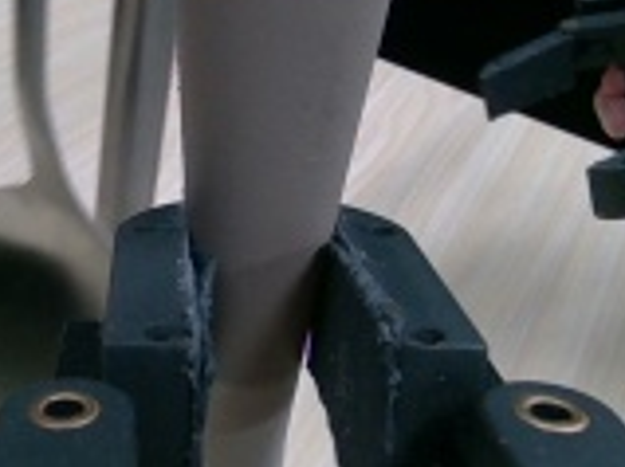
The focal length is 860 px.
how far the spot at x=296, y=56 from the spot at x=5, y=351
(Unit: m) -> Just about 0.173 meters.
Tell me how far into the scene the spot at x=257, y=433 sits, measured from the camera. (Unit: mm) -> It's about 121 millimeters away.
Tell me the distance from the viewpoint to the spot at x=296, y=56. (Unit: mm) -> I'd say 74 millimeters.
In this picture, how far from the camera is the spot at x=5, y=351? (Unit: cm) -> It's about 22.0 centimeters away.
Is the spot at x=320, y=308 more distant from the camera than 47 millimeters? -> Yes
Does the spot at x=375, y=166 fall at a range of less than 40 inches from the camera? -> Yes
